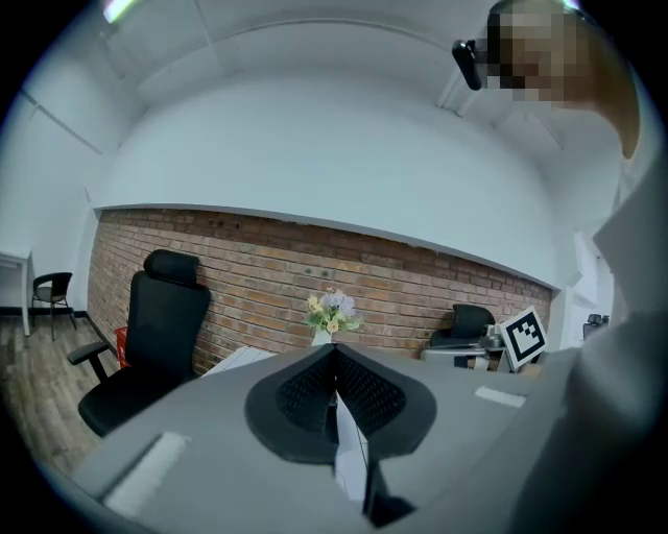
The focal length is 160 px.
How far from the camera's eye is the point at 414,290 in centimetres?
78.2

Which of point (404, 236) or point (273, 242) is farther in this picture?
point (273, 242)

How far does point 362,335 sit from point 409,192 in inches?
29.71

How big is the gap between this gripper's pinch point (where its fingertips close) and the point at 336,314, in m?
0.460

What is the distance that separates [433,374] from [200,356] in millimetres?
1127

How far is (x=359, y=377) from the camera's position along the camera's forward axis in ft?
0.249

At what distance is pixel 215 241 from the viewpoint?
30.31 inches

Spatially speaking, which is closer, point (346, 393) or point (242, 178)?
point (346, 393)

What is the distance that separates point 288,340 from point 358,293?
420 millimetres

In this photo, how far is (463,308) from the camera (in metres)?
0.668

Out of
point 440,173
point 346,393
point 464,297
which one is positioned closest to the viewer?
point 346,393

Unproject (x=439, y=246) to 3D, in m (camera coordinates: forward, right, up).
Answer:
(0.696, 0.533, 0.101)

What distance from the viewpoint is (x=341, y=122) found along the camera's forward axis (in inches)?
29.25

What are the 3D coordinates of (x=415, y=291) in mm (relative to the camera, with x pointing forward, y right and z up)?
(782, 443, -133)

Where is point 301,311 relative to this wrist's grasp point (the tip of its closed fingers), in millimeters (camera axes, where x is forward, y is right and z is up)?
(635, -163, -165)

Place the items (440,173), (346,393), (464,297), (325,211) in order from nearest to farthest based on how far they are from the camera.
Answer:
(346,393), (325,211), (440,173), (464,297)

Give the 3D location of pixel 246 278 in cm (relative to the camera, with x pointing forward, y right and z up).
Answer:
(75.3, -44.4, -6.3)

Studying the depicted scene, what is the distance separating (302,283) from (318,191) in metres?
0.443

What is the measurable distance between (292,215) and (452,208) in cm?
83.0

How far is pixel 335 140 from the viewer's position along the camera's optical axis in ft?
2.368

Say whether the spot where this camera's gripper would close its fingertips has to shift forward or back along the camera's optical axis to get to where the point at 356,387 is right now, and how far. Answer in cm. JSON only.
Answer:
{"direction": "back", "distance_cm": 3.2}

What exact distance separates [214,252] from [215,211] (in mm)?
232

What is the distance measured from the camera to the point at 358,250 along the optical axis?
79.4cm

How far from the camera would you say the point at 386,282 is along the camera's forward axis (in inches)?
30.76

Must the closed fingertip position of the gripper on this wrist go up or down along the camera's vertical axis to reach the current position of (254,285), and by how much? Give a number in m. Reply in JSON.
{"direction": "down", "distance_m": 0.041}

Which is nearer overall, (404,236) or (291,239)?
(404,236)

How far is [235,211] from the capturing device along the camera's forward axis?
0.701 m
